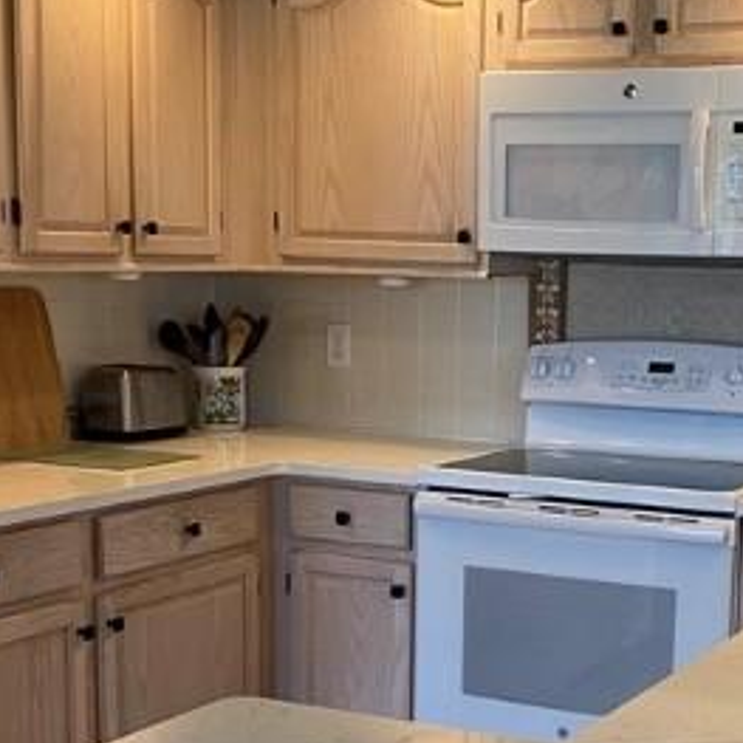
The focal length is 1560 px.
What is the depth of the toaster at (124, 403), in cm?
370.9
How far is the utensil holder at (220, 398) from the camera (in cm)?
405.5
